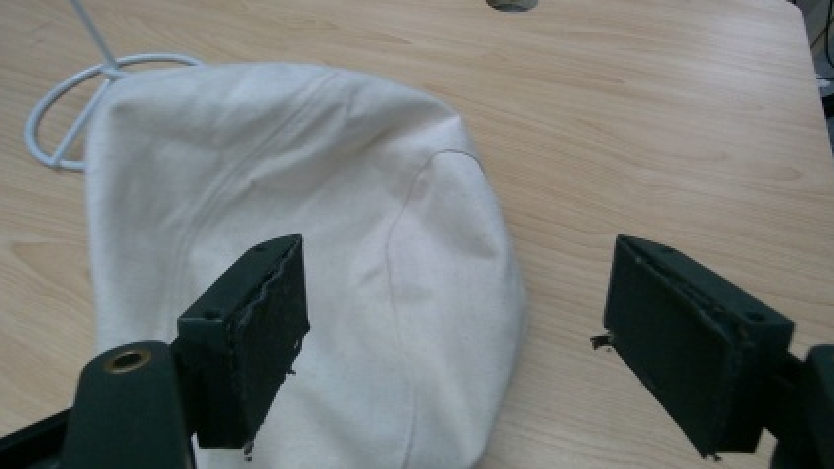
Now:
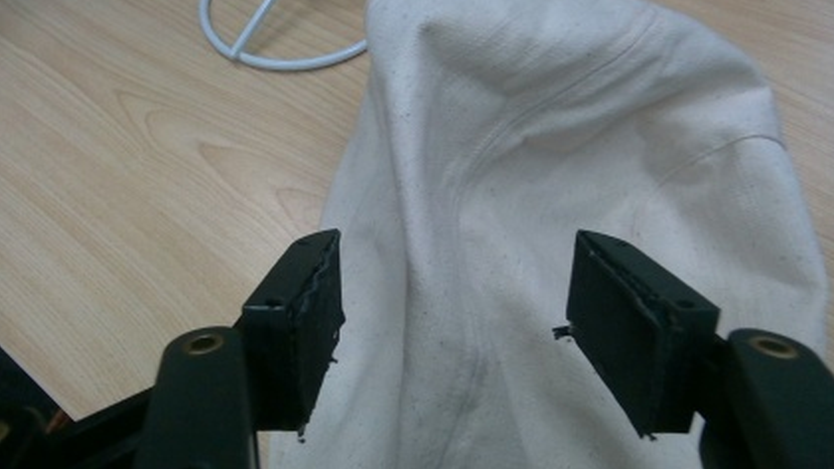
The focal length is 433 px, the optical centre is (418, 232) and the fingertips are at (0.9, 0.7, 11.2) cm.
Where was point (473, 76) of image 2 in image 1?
[182, 139]
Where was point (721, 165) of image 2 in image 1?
[430, 178]
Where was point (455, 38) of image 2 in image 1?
[150, 113]
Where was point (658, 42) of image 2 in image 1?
[335, 94]
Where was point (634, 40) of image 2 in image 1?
[311, 95]
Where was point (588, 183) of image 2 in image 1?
[339, 212]
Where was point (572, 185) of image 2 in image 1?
[323, 215]
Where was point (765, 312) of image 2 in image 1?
[473, 284]
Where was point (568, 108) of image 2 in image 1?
[281, 152]
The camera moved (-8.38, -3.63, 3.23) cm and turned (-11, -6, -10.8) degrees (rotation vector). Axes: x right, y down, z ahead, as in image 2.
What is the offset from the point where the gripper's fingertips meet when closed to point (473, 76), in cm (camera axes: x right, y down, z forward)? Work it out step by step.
Same point in image 1: (182, 139)
Lens distortion: small
Corrected for the turn = (182, 139) rotated by (11, 6, 10.8) degrees = (253, 14)
Shift in x = 253 - 473 = -220 px
Pixels from centre = 253 - 418 = -165 px
Depth = (focal length · move right - pixels from centre · move ahead) / shift = (433 · (-8.38) - (-165) · 3.23) / (-220) = (-3628.54 - (-532.95)) / (-220) = -3095.59 / (-220) = 14.1 cm
Right of the camera = (x - centre x) · depth / focal length = (473 - 418) · 14.1 / 433 = 1.8 cm
Down from the camera = (y - centre y) · depth / focal length = (76 - 232) · 14.1 / 433 = -5.1 cm
From the fingertips = (right, down, depth) - fingertips = (1.8, -5.1, 14.1) - (0.9, 0.7, 11.2) = (0.9, -5.8, 2.9) cm
Is that point where the fingertips would close? no
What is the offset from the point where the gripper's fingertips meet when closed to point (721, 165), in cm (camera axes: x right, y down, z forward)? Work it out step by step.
Same point in image 1: (430, 178)
Lens distortion: small
Corrected for the turn = (430, 178) rotated by (11, 6, 10.8) degrees = (496, 98)
Shift in x = 496 - 721 = -225 px
Pixels from centre = 496 - 418 = 78 px
Depth = (focal length · move right - pixels from centre · move ahead) / shift = (433 · (-8.38) - 78 · 3.23) / (-225) = (-3628.54 - 251.94) / (-225) = -3880.48 / (-225) = 17.2 cm
Right of the camera ≈ 12.2 cm
Down from the camera ≈ -2.7 cm
From the fingertips = (right, down, depth) - fingertips = (12.2, -2.7, 17.2) - (0.9, 0.7, 11.2) = (11.3, -3.4, 6.0) cm
Is that point where the fingertips would close? no
